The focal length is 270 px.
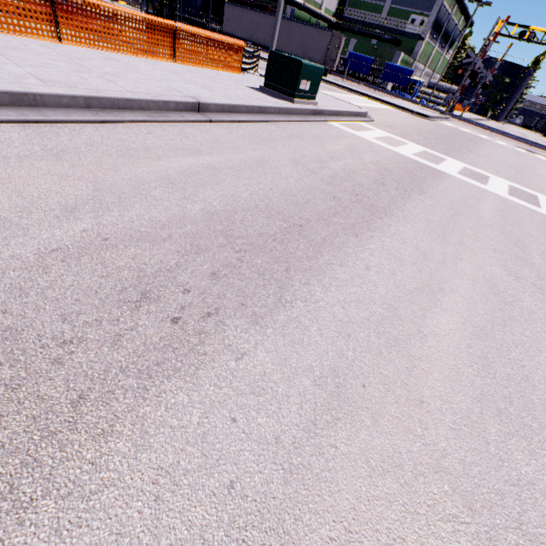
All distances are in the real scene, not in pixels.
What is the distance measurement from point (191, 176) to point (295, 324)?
2.55m

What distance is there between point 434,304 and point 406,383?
3.78 ft

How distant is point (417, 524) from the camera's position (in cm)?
131

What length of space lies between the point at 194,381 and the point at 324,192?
354 cm

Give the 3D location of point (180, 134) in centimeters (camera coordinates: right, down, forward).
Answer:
(-159, -238, 470)

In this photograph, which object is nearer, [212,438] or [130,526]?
[130,526]

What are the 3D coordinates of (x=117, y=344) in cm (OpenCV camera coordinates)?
(-92, 42, 162)

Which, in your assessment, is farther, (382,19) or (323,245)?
(382,19)

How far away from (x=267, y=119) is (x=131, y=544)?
773 cm

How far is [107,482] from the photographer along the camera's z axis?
1.16 metres

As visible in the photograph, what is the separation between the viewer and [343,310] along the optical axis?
2320 millimetres

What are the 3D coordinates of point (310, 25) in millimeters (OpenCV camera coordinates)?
(3611, -24114, 26562)

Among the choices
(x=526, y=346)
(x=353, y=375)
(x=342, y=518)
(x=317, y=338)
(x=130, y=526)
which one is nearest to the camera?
(x=130, y=526)

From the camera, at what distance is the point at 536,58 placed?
7862 centimetres

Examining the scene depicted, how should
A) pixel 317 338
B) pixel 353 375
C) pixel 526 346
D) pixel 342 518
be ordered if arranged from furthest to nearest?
pixel 526 346, pixel 317 338, pixel 353 375, pixel 342 518

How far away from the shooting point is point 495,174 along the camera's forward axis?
9.50 meters

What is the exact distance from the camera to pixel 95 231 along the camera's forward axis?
2.32 m

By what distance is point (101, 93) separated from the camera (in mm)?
4371

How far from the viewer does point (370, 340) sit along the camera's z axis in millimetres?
2137

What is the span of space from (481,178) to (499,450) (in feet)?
30.0

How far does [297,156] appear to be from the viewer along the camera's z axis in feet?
17.7

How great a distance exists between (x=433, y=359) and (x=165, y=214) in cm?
275

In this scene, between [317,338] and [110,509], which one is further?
[317,338]
